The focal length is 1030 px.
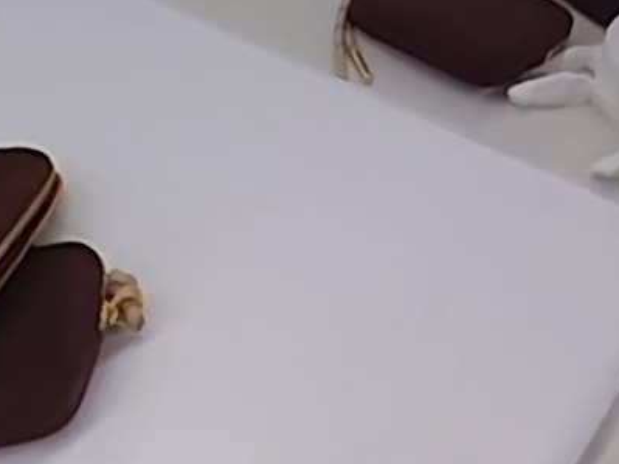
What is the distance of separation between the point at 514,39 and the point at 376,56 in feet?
0.267

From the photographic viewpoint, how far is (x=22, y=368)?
37.3 centimetres

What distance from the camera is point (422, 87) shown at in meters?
0.534

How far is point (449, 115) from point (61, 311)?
21.3cm

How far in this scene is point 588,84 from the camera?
51.9 centimetres

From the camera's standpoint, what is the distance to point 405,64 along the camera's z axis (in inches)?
21.68

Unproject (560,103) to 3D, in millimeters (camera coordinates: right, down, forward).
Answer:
(130, -67, 518)

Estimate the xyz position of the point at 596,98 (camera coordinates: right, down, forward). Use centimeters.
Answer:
(14.9, -6.9, 51.8)

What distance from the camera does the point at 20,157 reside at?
0.459m

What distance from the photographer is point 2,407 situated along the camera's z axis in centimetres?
36.7

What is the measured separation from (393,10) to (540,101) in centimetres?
11.5

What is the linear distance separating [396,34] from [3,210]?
25.4 centimetres

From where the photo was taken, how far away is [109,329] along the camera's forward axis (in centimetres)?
40.2

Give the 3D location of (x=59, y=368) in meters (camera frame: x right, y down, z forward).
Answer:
(-0.085, 0.047, 0.376)

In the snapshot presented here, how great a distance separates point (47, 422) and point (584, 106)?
30.2 centimetres

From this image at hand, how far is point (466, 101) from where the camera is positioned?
51.6 centimetres

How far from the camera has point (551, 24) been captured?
0.558 m
